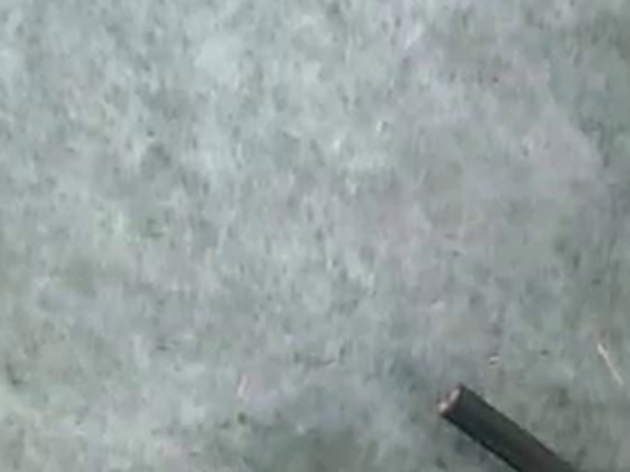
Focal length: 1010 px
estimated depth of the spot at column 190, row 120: 151 mm
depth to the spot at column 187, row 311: 145 mm
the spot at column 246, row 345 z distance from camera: 146 mm
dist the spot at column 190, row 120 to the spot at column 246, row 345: 34 mm
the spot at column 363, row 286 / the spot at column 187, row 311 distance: 26 mm
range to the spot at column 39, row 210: 144 mm
